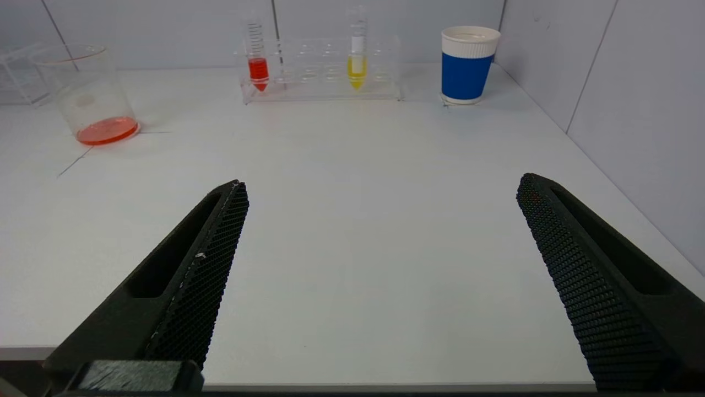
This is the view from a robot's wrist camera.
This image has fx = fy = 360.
From the point at (399,267) to the table @ (352,220) it is 6.8 centimeters.
The Euclidean distance from the point at (88,137) to the point at (478,313) measures 48.3 centimeters.
Measured from the camera, the table @ (352,220) sits behind the point at (399,267) by 4.5 centimeters.
